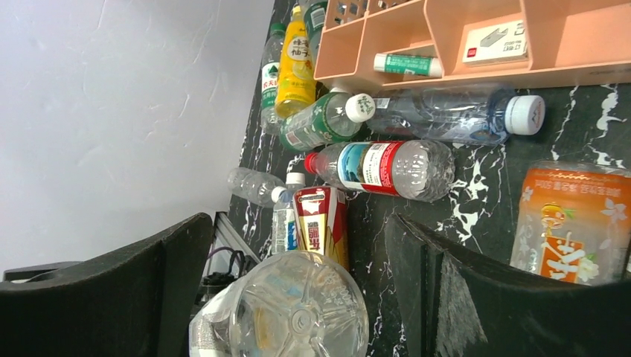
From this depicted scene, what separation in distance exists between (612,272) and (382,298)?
246mm

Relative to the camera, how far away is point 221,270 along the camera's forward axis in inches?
32.99

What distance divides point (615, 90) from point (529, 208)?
0.385 ft

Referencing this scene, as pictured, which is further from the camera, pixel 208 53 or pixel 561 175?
pixel 208 53

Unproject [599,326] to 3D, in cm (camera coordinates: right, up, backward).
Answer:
(3.9, -2.0, -4.5)

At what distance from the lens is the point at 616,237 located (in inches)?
7.74

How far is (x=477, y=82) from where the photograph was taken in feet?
0.960

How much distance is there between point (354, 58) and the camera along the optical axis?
434 millimetres

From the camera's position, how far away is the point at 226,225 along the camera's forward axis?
2.787 ft

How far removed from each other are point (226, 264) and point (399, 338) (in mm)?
540

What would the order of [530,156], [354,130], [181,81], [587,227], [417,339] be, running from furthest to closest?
[181,81] → [354,130] → [530,156] → [587,227] → [417,339]

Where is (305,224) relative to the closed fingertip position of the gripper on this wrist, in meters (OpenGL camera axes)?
(-0.006, -0.041, -0.291)

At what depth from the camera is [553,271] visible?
8.33 inches

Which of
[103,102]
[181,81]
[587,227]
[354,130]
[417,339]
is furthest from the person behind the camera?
[181,81]

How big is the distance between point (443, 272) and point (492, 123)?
0.235 metres

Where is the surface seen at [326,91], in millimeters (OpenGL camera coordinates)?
(18, 154, -550)

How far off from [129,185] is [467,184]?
72.6 cm

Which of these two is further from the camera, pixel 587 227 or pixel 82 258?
pixel 82 258

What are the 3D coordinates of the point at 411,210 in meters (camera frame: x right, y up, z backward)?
(0.113, -0.035, -0.384)

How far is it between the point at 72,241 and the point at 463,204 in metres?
0.810

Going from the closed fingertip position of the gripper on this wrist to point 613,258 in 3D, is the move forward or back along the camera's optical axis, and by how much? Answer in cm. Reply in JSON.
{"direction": "forward", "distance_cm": 4.8}

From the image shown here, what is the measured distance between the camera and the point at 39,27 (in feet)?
1.943

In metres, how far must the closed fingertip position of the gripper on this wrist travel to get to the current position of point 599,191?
0.192

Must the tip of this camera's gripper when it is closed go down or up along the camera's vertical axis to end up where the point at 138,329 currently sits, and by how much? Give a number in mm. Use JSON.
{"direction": "down", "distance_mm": 22}

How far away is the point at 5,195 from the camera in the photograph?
25.11 inches

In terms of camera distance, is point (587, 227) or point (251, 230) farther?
point (251, 230)

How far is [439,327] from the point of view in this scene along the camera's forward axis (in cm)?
9.0
